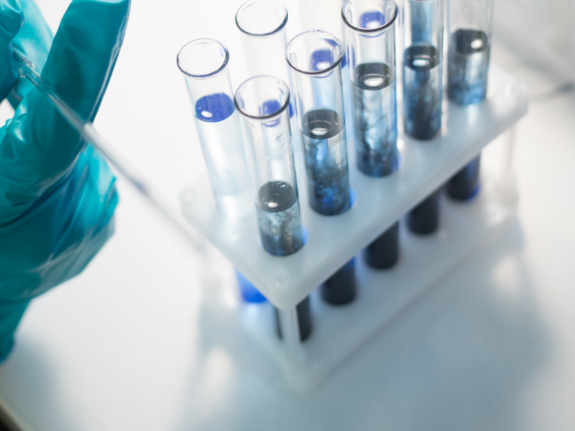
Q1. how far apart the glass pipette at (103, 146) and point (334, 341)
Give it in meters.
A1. About 0.115 m.

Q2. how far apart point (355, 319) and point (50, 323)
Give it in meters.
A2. About 0.112 m.

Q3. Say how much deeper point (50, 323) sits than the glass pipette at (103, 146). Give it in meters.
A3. Around 0.080 m, I think.

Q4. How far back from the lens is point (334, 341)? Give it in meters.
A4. 0.426 m, roughly.

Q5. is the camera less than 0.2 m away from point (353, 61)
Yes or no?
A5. No.

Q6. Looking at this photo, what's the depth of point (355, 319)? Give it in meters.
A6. Around 0.430 m.

